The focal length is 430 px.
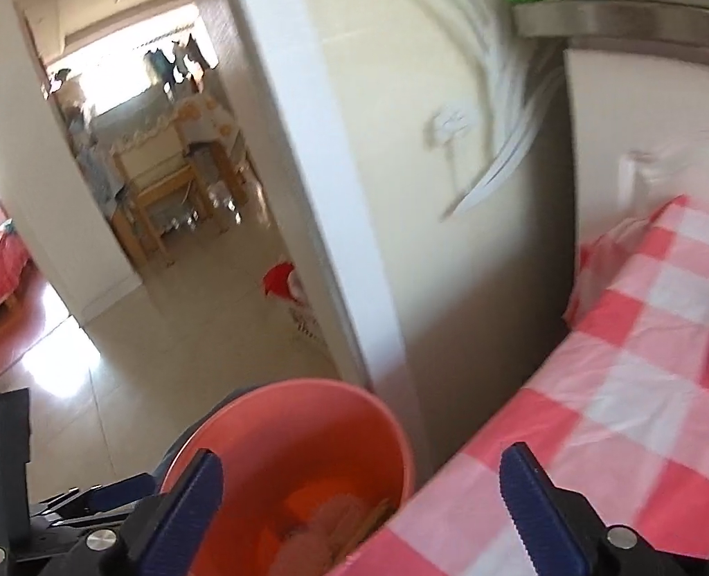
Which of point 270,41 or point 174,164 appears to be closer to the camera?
point 270,41

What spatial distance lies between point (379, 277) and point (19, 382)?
2.291 meters

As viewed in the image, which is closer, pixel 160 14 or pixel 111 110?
pixel 111 110

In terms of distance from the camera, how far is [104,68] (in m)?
3.691

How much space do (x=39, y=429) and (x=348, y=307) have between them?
5.562ft

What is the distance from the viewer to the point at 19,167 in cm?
148.6

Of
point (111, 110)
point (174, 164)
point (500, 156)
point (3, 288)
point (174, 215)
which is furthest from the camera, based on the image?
point (3, 288)

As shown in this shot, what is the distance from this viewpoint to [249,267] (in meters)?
1.827

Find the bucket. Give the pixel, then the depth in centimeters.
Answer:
(291,414), 39.2 centimeters

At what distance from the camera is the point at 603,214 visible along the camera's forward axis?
45.1 cm

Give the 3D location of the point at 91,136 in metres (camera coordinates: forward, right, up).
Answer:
(1.823, -1.367, 0.837)

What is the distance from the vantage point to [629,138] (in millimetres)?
372

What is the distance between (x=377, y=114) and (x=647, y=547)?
394 mm

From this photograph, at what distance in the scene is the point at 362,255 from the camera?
380mm

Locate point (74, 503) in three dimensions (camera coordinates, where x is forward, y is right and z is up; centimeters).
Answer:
(21.9, -19.8, -14.3)

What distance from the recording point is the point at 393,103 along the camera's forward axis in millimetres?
391

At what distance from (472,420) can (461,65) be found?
0.551m

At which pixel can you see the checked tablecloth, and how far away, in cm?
(621, 476), 16.5 cm

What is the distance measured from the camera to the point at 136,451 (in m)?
1.101
